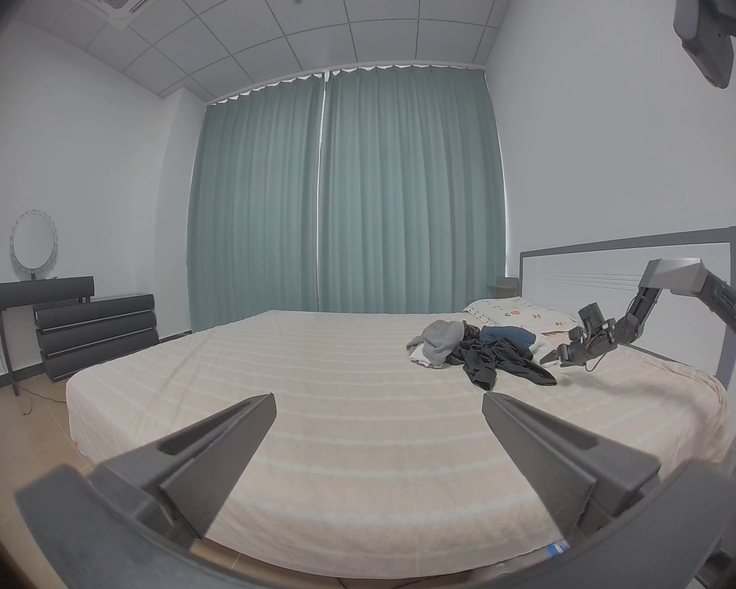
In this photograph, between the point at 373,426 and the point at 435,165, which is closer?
the point at 373,426

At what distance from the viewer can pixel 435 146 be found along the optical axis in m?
1.77

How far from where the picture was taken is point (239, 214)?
205.8 cm

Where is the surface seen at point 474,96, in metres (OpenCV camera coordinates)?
(1.054, -1.990, 1.644)

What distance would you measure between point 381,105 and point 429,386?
2.40m

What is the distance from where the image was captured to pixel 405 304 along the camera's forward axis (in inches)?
76.49

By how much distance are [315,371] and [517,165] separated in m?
2.03

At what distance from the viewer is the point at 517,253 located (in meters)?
1.60

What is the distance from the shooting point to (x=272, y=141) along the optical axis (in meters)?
1.94

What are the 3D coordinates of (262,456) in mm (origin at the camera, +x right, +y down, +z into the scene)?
(-184, 280, 320)

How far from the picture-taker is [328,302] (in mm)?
2031

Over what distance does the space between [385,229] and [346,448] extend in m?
1.76

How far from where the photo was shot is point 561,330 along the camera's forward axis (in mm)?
881

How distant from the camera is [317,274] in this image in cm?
201.7

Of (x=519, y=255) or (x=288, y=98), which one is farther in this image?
(x=288, y=98)

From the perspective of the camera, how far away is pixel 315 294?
2.04m

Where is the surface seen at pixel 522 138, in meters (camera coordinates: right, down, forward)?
(1.191, -1.201, 1.289)

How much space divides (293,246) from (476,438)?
6.610ft

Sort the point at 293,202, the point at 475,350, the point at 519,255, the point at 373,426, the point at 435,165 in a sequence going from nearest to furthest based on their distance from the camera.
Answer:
the point at 373,426
the point at 475,350
the point at 519,255
the point at 435,165
the point at 293,202

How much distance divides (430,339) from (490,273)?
1.46m

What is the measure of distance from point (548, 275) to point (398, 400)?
1280 mm

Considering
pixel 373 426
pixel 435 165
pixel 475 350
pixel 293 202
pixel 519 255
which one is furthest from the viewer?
pixel 293 202
